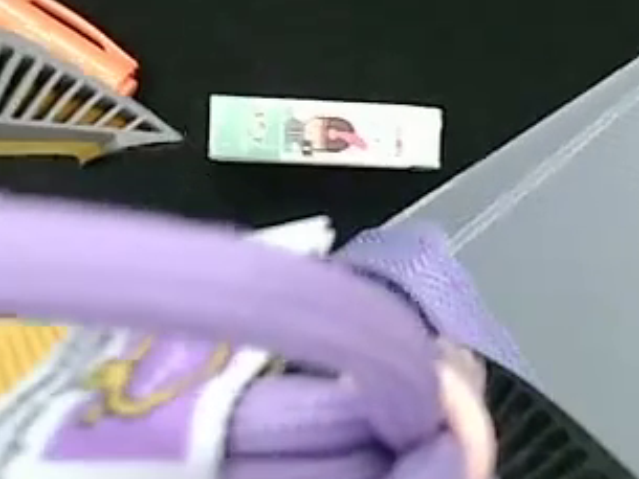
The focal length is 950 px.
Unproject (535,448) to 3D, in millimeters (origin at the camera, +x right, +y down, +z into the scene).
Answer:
(18, 17, 77)

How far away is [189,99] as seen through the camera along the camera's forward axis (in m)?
0.270

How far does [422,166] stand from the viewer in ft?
0.873

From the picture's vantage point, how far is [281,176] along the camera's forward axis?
0.274m

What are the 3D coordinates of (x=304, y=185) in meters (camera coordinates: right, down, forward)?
(-0.004, -0.016, 0.274)

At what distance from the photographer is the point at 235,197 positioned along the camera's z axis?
274 millimetres

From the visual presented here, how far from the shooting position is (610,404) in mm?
189

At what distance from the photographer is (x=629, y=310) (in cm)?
19.1

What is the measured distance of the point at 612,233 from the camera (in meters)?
0.192

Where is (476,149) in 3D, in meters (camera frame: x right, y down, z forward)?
(0.045, -0.026, 0.271)

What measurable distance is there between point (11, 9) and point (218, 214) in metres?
0.075

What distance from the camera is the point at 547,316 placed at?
18.8 centimetres

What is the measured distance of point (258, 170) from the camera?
0.897 ft
